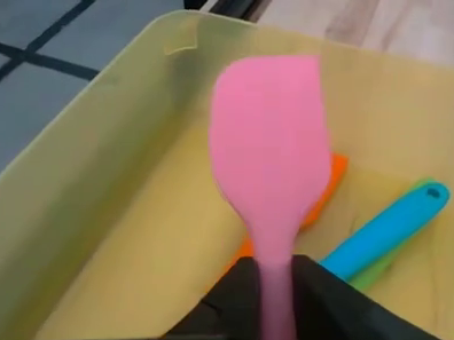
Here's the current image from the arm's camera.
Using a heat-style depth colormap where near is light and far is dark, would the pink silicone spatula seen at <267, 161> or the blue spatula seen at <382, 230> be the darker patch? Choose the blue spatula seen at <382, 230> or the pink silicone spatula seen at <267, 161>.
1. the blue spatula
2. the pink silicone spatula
1
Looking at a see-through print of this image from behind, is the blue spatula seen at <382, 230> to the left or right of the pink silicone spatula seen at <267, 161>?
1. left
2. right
1
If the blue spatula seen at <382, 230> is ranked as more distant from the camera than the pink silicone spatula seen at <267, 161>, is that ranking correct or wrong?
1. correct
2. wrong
1
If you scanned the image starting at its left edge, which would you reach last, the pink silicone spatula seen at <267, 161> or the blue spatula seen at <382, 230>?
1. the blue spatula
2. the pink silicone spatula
1
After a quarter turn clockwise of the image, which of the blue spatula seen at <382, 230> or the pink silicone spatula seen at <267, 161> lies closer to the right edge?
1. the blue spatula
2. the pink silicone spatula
2
